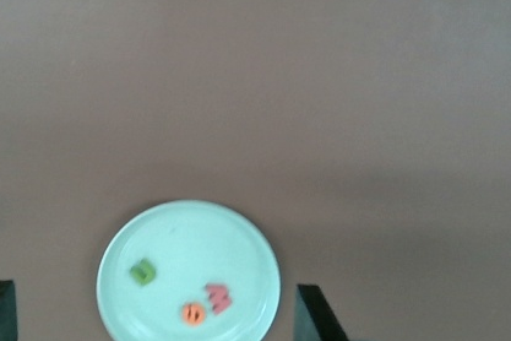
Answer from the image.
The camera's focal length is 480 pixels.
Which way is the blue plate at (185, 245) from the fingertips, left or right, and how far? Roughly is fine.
The lateral shift required before the jaws line up with the blue plate at (185, 245) is 1 cm right.
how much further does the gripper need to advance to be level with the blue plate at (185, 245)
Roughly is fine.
The gripper's remaining advance to be level with the blue plate at (185, 245) is 35 cm.
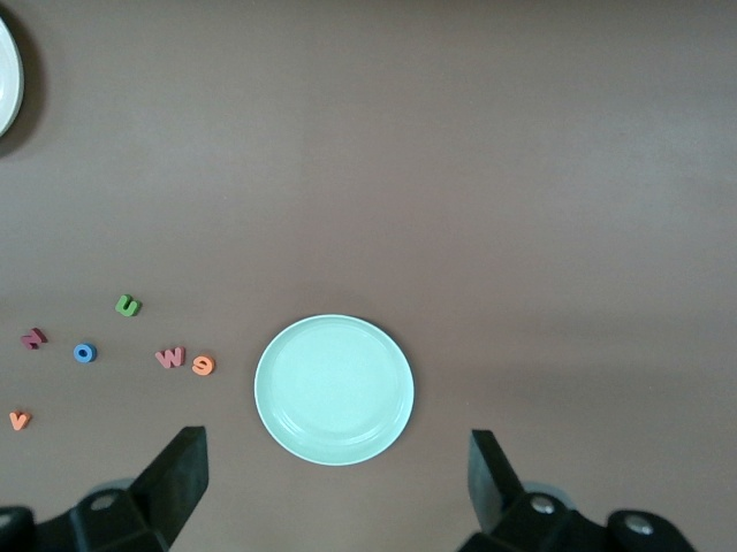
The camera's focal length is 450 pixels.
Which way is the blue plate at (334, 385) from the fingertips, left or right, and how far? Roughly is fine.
The lateral shift required before the jaws line up with the blue plate at (334, 385) is 3 cm left.
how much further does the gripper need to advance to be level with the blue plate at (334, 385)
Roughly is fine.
The gripper's remaining advance to be level with the blue plate at (334, 385) is 39 cm.
